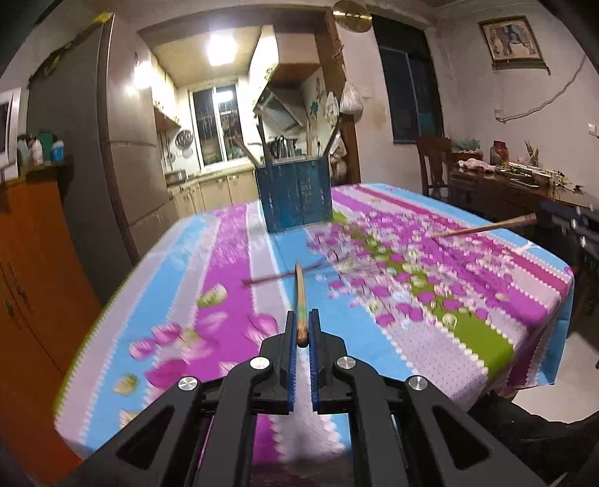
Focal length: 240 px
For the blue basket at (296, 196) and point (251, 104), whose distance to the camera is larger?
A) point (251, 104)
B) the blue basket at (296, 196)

A)

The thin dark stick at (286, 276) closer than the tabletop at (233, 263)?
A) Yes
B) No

A)

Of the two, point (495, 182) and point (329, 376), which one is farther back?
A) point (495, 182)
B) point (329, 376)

A)

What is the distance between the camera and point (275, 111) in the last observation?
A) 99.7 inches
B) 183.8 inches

A)

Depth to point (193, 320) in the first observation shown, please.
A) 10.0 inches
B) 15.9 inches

A)

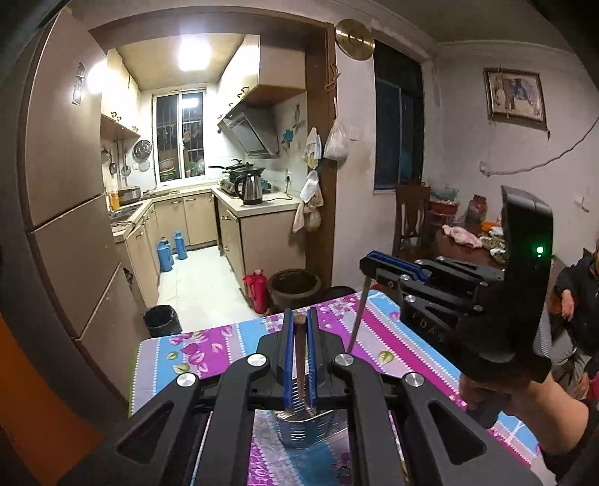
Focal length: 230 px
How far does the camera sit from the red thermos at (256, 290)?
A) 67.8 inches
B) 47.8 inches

A)

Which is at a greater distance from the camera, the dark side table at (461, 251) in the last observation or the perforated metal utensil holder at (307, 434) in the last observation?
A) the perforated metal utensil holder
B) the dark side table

B)

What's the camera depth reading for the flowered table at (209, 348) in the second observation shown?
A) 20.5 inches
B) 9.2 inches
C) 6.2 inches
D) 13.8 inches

A)

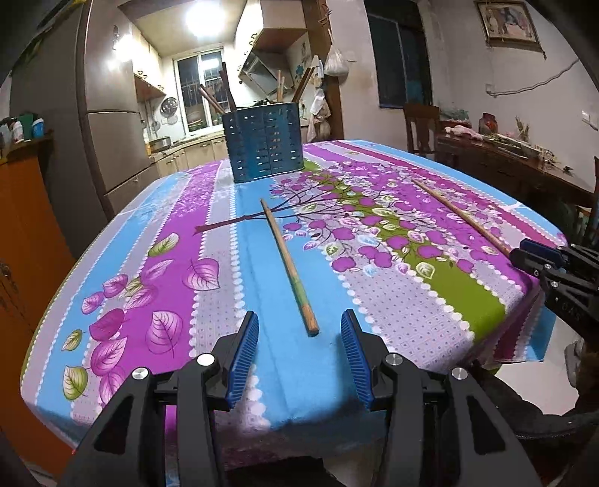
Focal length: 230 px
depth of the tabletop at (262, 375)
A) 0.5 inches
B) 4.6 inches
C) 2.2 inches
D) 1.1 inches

B)

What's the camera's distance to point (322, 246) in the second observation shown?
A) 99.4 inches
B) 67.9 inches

B)

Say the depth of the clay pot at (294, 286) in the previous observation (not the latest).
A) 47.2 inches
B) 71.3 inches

B)

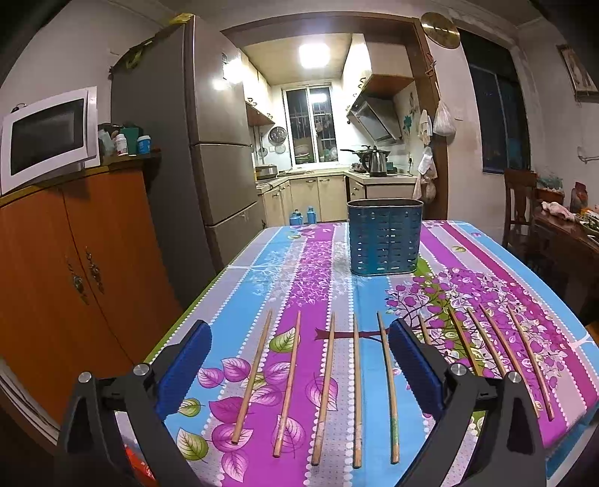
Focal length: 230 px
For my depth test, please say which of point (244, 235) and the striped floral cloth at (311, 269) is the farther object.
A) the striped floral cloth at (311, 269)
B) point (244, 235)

B)

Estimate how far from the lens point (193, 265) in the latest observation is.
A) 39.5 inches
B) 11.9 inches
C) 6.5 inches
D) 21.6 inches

A)

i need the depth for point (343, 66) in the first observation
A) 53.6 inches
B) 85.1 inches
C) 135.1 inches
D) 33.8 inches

A)

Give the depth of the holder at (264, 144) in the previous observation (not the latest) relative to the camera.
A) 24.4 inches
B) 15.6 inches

B)

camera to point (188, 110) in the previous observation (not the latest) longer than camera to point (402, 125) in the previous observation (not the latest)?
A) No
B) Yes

B)

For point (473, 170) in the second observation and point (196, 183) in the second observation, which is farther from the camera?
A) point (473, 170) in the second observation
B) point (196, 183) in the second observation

B)

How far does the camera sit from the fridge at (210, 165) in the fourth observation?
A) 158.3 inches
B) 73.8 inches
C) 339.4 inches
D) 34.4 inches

D)

